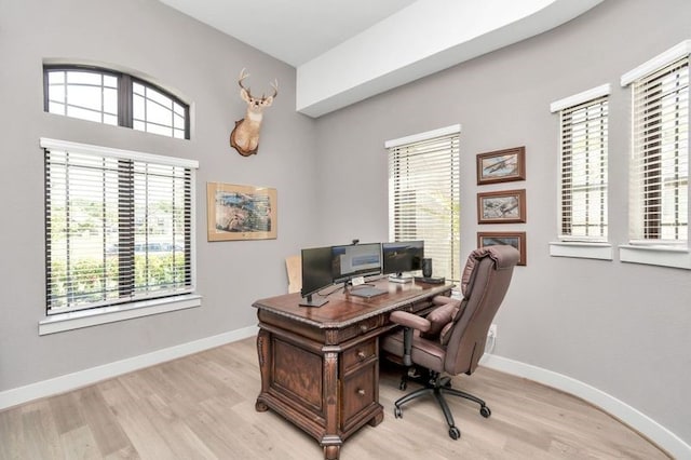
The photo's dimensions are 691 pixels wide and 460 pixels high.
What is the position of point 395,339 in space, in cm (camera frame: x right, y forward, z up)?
(38, 228, -83)

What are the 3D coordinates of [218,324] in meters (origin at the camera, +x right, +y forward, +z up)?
(-1.53, 3.62, -1.14)

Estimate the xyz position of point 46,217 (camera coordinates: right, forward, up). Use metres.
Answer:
(-2.53, 2.54, 0.11)

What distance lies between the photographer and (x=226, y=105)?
145 inches

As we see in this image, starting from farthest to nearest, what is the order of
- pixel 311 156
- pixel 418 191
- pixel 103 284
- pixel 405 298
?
pixel 311 156
pixel 418 191
pixel 103 284
pixel 405 298

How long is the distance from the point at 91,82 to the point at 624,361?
16.7 ft

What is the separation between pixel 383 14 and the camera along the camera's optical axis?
131 inches

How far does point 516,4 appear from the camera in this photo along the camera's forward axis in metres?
2.49

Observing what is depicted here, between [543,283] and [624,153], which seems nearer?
[624,153]

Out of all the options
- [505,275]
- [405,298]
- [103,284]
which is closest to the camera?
[505,275]

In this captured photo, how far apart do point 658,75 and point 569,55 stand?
0.71m

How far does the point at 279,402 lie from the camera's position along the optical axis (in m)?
2.14

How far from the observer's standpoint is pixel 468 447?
1.90m

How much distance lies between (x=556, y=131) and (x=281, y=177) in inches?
127

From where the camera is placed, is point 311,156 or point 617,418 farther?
point 311,156

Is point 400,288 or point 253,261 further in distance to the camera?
point 253,261

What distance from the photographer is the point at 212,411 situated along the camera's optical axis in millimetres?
2270

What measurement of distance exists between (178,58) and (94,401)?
3.37 meters

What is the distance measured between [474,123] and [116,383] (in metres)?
4.22

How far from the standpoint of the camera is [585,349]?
2.43 meters

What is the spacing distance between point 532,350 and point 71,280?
421 cm

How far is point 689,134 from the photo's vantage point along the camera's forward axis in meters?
1.75

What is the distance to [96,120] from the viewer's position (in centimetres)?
287
